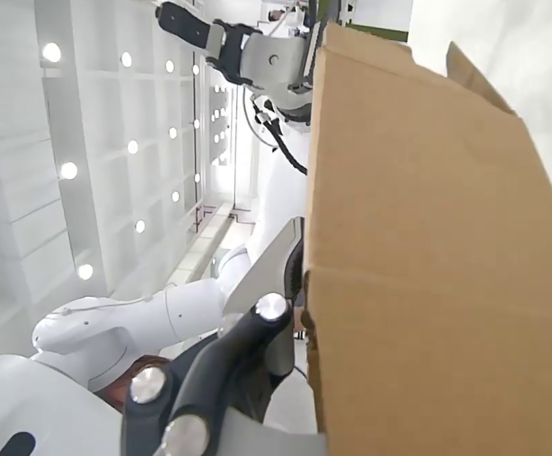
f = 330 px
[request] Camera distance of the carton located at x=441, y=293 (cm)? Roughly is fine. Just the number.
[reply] 6
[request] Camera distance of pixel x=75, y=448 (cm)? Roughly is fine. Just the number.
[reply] 34
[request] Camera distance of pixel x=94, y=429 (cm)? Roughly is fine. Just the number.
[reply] 37
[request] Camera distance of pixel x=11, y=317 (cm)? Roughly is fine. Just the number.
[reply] 411
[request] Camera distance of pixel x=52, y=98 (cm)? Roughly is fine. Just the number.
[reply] 465
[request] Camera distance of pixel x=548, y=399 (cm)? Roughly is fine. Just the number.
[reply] 5
